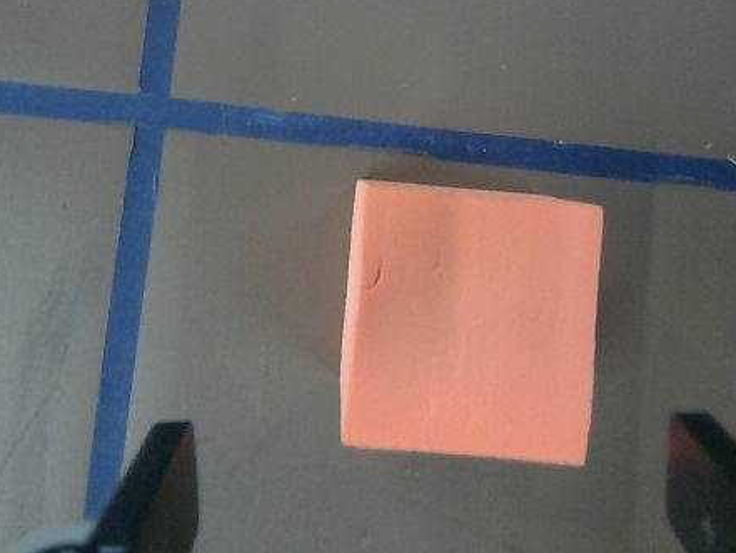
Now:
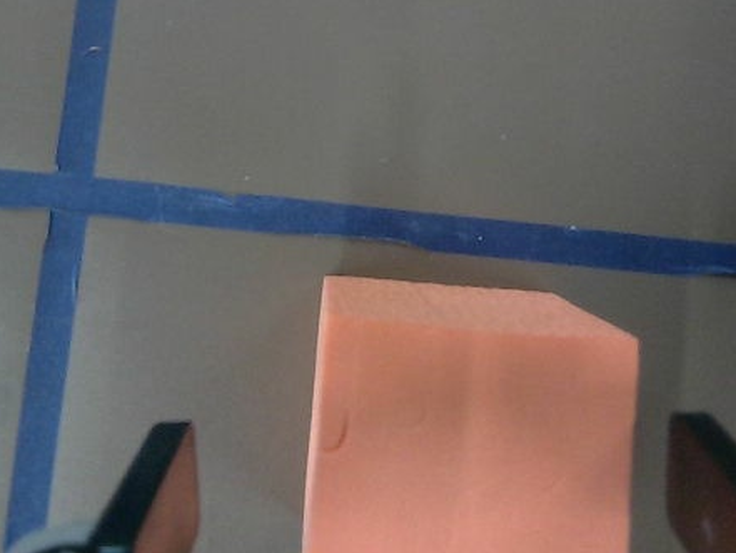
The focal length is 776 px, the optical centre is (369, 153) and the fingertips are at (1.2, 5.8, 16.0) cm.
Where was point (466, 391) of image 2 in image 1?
[469, 244]
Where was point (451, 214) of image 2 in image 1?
[460, 130]
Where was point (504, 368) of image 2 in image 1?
[498, 229]
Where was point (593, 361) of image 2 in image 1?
[566, 225]
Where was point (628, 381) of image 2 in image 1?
[594, 240]
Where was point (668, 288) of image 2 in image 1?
[638, 192]
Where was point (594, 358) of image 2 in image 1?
[567, 223]
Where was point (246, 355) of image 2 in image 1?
[293, 243]
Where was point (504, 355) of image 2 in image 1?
[499, 219]
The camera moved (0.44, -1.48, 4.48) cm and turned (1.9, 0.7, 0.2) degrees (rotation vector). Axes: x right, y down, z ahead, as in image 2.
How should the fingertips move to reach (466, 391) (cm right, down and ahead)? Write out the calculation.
Same point in image 1: (469, 244)
Lens distortion: small
Without the rotation = (469, 244) rotated by (-1.9, -0.7, -0.2) degrees = (460, 270)
Parallax in y = 270 − 391 = -121 px
Pixels from centre = 270 − 153 = 117 px
Depth = (focal length × move down − pixels from centre × move ahead) ÷ parallax = (776 × (-1.48) − 117 × 4.48) ÷ (-121) = (-1148.48 − 524.16) ÷ (-121) = -1672.64 ÷ (-121) = 13.8 cm
Right of the camera = (x − centre x) × depth ÷ focal length = (466 − 369) × 13.8 ÷ 776 = 1.7 cm
Down from the camera = (y − centre y) × depth ÷ focal length = (391 − 153) × 13.8 ÷ 776 = 4.2 cm
From the fingertips = (right, down, depth) − fingertips = (1.7, 4.2, 13.8) − (1.2, 5.8, 16.0) = (0.5, -1.6, -2.2) cm
Between the fingers? maybe
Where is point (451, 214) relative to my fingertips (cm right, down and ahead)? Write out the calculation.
Same point in image 1: (460, 130)
Lens distortion: small
Without the rotation = (460, 130) rotated by (-1.9, -0.7, -0.2) degrees = (450, 155)
Parallax in y = 155 − 214 = -59 px
Pixels from centre = 155 − 153 = 2 px
Depth = (focal length × move down − pixels from centre × move ahead) ÷ parallax = (776 × (-1.48) − 2 × 4.48) ÷ (-59) = (-1148.48 − 8.96) ÷ (-59) = -1157.44 ÷ (-59) = 19.6 cm
Right of the camera = (x − centre x) × depth ÷ focal length = (451 − 369) × 19.6 ÷ 776 = 2.1 cm
Down from the camera = (y − centre y) × depth ÷ focal length = (214 − 153) × 19.6 ÷ 776 = 1.5 cm
From the fingertips = (right, down, depth) − fingertips = (2.1, 1.5, 19.6) − (1.2, 5.8, 16.0) = (0.9, -4.3, 3.6) cm
Between the fingers? no
